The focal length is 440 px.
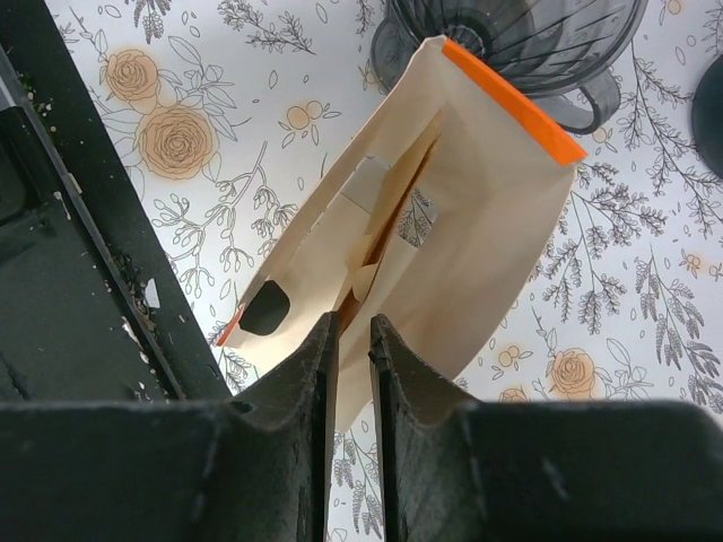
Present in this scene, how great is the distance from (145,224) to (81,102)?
0.071 metres

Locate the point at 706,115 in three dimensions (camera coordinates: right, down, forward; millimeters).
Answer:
(199, -90, 252)

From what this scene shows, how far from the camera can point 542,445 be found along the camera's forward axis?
32 mm

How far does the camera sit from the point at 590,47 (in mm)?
179

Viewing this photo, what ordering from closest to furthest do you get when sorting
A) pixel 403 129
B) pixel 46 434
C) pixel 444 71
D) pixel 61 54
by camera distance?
pixel 46 434, pixel 444 71, pixel 403 129, pixel 61 54

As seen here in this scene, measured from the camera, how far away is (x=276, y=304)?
0.721 ft

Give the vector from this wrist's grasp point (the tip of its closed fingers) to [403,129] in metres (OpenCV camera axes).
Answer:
(0.015, -0.060, -0.018)

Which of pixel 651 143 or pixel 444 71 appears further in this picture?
pixel 651 143

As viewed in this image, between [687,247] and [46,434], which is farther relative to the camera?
[687,247]

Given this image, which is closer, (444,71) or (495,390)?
(444,71)

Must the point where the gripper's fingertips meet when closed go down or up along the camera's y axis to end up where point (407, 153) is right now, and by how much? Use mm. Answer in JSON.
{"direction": "up", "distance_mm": 55}

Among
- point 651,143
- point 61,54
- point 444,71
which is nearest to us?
point 444,71

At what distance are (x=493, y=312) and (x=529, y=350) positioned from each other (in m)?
0.142

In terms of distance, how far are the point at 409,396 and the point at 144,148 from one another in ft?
0.695

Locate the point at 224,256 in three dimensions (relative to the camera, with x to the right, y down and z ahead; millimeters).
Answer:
(-72, -8, 235)

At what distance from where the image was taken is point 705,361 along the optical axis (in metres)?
0.265

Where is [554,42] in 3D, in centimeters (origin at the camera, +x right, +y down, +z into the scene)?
(8.8, -10.4, 19.8)

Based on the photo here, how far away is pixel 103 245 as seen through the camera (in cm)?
23.6

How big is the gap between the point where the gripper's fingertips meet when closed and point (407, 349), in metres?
0.041

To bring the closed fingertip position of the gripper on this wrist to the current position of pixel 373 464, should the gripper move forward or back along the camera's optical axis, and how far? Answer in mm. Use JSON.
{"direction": "forward", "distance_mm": 95}

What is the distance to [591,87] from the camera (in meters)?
0.175

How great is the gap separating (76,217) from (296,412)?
21.5 cm

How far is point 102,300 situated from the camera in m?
0.227

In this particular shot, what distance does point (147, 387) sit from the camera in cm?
23.0

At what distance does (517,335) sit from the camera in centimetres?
25.2

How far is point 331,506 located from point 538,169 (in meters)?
0.210

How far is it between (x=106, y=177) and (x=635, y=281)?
304mm
